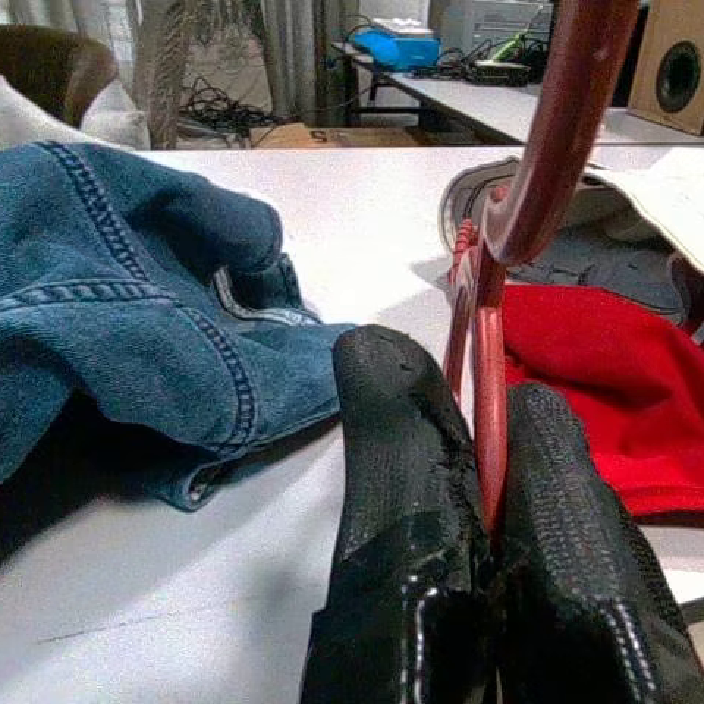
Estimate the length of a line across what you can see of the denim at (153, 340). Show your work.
Actual size: about 13.9 cm
Endpoints: (153, 165), (153, 493)
Size in pixels = 493 - 165 = 328 px
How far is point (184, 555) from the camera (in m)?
0.220
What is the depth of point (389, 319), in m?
0.389
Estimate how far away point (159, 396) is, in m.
0.192
